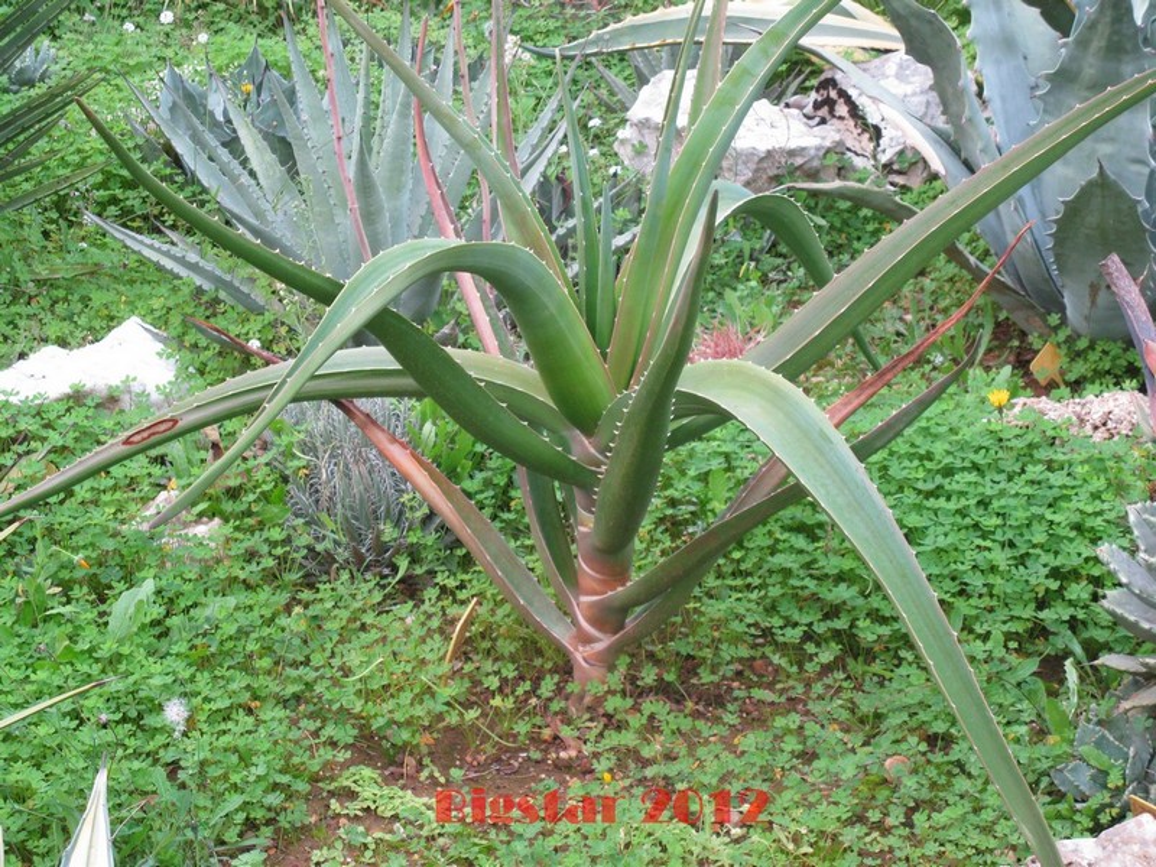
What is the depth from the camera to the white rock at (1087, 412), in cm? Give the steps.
Edges: (1007, 420), (1147, 413)
Actual size across the line of sight ≈ 35.6 cm
Size in pixels = √((1147 - 1007)² + (420 - 413)²) = 140 px
Focal length ≈ 1320 px
Depth = focal length × actual size / size in pixels = 1320 × 35.6 / 140 = 335.7 cm
